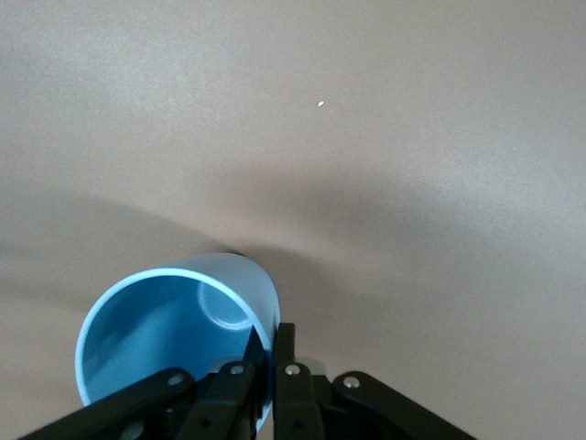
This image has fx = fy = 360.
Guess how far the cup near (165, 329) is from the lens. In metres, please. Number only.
0.190
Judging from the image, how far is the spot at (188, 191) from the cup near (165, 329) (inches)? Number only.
3.3
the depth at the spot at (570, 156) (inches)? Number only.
9.3
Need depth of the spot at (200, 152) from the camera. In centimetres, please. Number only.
21.6
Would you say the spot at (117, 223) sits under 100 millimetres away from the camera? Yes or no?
no
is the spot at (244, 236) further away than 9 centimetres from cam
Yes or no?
yes
